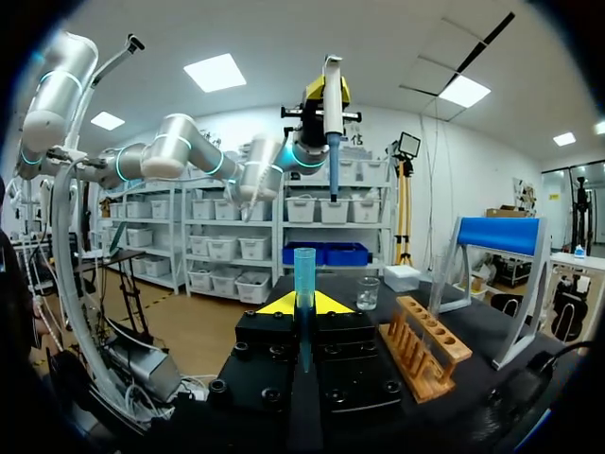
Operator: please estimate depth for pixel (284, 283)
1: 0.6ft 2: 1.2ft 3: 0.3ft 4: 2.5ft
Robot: 4
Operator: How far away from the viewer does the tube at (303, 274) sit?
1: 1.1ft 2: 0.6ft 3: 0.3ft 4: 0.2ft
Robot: 3
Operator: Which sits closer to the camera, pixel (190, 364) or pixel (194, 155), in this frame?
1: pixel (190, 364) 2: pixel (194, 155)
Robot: 2
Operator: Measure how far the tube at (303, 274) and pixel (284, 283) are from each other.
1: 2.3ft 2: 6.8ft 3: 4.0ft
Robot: 1
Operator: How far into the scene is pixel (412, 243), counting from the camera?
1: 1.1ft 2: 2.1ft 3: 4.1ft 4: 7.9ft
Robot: 4
